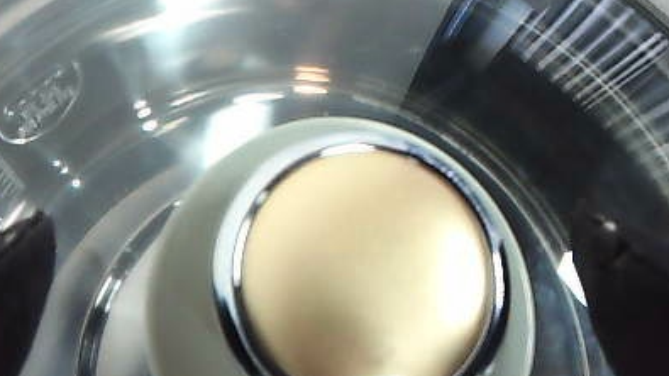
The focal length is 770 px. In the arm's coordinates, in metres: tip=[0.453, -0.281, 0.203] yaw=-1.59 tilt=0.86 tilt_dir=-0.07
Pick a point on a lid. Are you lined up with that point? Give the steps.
Lid: at (107, 60)
Where the gripper would land if lowered straight down: (313, 232)
Error right in the image ≈ -0.051 m
Error up in the image ≈ 0.061 m
Image right, in the arm's axes = (cos(yaw), sin(yaw)) = (cos(-1.59), sin(-1.59)) = (-0.019, -1.000)
Image up, in the arm's axes = (-sin(yaw), cos(yaw)) = (1.000, -0.019)
Move = error right · image right + error up · image up = -0.051 · (-0.019, -1.000) + 0.061 · (1.000, -0.019) = (0.062, 0.050) m
Goal = tip + move = (0.453, -0.281) + (0.062, 0.050) = (0.515, -0.231) m
Length of the move = √(0.062² + 0.050²) = 0.080 m
Lined up (within 0.02 m)? 0.080 ≥ 0.02, so no
